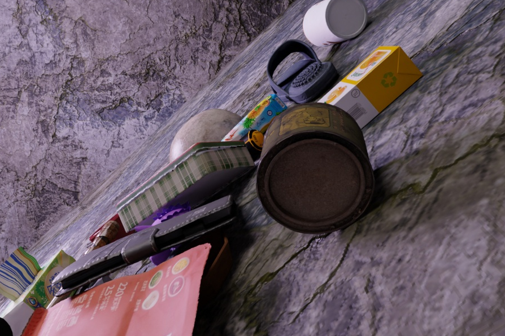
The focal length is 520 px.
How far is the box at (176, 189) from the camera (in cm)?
76.7
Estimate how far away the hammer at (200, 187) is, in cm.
87.5
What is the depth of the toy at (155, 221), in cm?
71.9
